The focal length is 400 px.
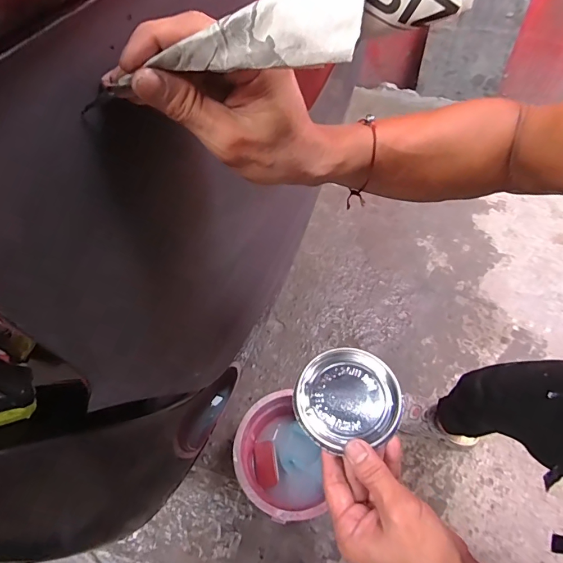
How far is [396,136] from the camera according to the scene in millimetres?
308

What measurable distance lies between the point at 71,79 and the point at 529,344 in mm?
1484

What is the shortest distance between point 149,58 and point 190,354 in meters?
0.298

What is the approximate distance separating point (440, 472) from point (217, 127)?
47.16 inches

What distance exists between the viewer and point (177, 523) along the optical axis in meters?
1.071

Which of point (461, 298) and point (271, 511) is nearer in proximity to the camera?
point (271, 511)

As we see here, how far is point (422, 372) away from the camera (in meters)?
1.266

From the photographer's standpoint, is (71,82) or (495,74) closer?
(71,82)

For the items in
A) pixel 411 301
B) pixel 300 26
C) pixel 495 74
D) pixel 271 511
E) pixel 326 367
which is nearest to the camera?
pixel 300 26

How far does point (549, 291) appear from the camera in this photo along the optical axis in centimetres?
145.1

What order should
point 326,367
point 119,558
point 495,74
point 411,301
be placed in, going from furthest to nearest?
point 495,74 → point 411,301 → point 119,558 → point 326,367

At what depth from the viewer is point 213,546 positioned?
1.043 metres

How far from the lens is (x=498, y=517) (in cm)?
107.5

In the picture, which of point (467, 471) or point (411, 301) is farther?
point (411, 301)

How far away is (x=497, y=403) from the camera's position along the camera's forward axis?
718mm

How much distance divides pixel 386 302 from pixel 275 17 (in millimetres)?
1308

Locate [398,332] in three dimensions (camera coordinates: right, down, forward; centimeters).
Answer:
(39.5, 17.3, 134.9)

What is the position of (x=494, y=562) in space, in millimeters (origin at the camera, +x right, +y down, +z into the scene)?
(541, 716, 1018)

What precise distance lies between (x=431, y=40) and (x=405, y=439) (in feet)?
6.588

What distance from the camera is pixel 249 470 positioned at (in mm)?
965

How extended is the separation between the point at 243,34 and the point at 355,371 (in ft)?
0.936

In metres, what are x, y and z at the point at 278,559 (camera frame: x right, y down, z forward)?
(-0.007, 0.732, 1.053)

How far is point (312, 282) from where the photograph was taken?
1.513 meters
